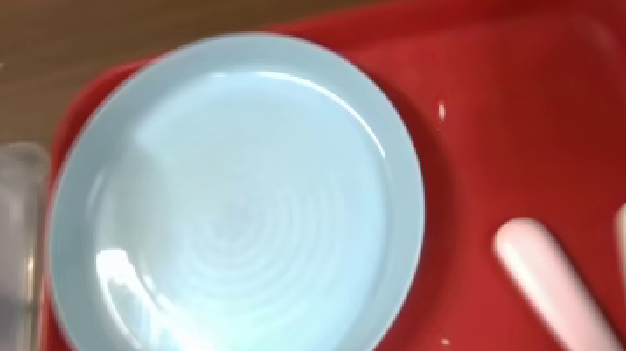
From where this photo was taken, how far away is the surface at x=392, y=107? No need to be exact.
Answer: 26 cm.
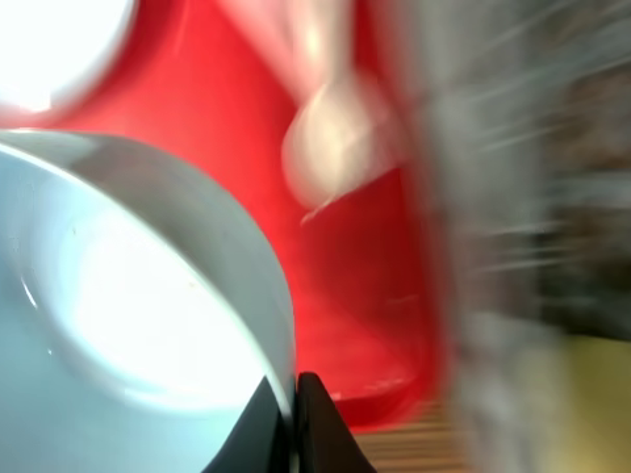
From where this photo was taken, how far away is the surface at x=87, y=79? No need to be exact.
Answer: 23 cm.
